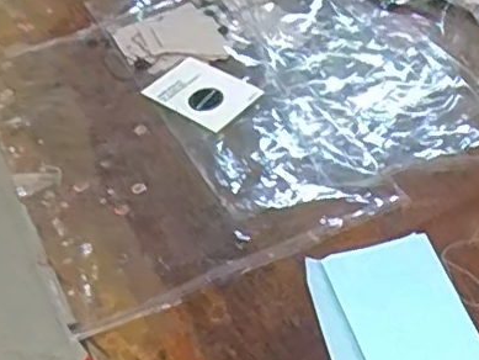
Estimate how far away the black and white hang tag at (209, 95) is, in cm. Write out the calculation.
Edges: (142, 91), (262, 95)
Physical size: about 10.4 cm
Size in the image = sqrt((262 - 142)^2 + (95 - 91)^2) = 120 px
Focal length: about 700 px
Depth = focal length * physical size / size in the image = 700 * 10.4 / 120 = 60.7 cm
